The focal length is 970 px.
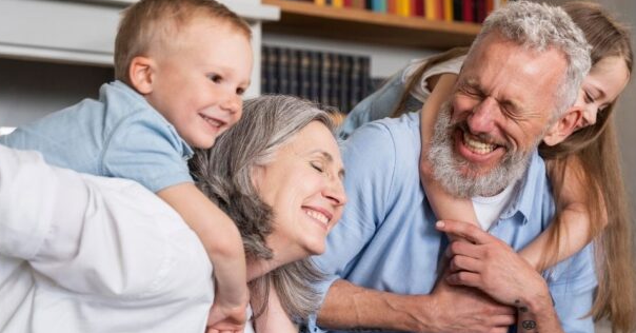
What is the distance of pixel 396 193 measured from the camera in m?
1.88

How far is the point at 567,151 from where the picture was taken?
2.03 meters

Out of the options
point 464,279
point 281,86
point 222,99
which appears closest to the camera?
point 222,99

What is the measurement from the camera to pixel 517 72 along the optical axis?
1781mm

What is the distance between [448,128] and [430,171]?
0.09m

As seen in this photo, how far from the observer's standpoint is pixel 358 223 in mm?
1855

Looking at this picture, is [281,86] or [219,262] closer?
[219,262]

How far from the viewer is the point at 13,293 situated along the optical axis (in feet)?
3.60

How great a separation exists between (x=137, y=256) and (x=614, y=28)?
1321 millimetres

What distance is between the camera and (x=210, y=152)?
4.88 feet

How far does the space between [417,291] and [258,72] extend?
5.78 feet

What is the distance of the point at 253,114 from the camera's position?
4.93 feet

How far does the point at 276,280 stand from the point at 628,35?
38.2 inches

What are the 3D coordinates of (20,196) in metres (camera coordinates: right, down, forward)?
(-0.30, 0.03, 0.98)

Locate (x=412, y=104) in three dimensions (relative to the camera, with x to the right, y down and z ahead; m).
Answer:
(0.22, -0.15, 2.29)

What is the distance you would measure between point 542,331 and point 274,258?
2.12 ft

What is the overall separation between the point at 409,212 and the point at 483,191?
0.15m

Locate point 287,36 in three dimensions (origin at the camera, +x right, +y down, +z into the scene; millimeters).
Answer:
(-144, -623, 4619)

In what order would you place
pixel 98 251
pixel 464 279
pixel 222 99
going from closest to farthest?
pixel 98 251 < pixel 222 99 < pixel 464 279

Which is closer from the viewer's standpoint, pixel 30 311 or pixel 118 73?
pixel 30 311

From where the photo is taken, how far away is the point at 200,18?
139 cm

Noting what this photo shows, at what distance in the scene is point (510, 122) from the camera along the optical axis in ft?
5.89
